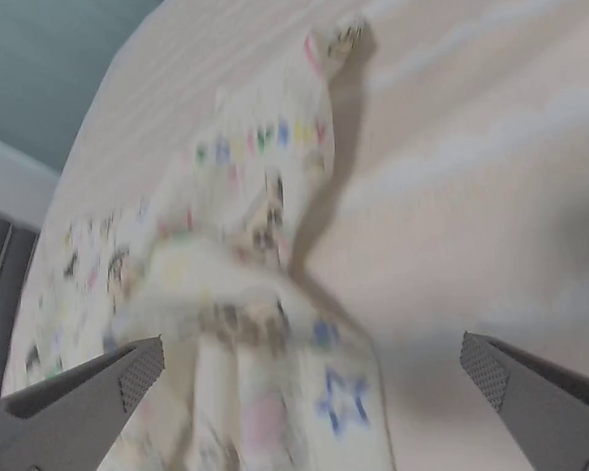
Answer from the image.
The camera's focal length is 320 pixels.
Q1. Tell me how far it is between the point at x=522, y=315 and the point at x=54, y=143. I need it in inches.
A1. Just about 94.3 inches.

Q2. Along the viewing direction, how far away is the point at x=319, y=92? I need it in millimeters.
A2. Depth: 146 millimeters.

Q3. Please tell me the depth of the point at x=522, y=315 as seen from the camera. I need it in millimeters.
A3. The depth is 100 millimeters.

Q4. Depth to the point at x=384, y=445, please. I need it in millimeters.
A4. Looks like 115 millimeters.

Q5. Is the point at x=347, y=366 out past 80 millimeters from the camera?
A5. yep

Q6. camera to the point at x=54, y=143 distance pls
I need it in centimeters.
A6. It's roughly 172.3 centimeters from the lens.

